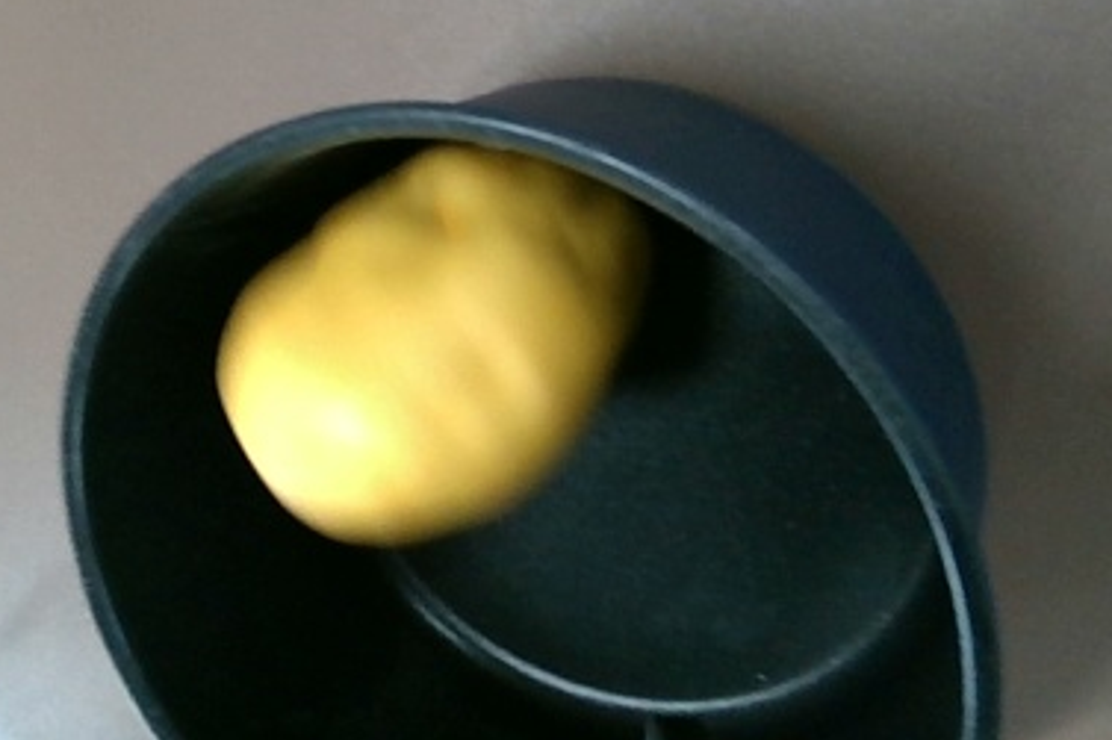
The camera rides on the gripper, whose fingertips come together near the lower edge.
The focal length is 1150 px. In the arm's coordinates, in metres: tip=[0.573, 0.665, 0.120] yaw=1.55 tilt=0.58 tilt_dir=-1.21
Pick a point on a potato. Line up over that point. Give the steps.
Potato: pixel (417, 364)
Where the gripper would land: (594, 458)
Gap right in the image ≈ -0.009 m
Gap up in the image ≈ 0.042 m
Image right, in the arm's axes = (cos(yaw), sin(yaw)) = (cos(1.55), sin(1.55)) = (0.021, 1.000)
Image up, in the arm's axes = (-sin(yaw), cos(yaw)) = (-1.000, 0.021)
Move = gap right * image right + gap up * image up = -0.009 * (0.021, 1.000) + 0.042 * (-1.000, 0.021) = (-0.042, -0.008) m
New position = tip + move = (0.573, 0.665) + (-0.042, -0.008) = (0.531, 0.657) m
Distance to move = sqrt((-0.042)^2 + (-0.008)^2) = 0.043 m
Lined up already (within 0.02 m)? 0.043 >= 0.02, so no
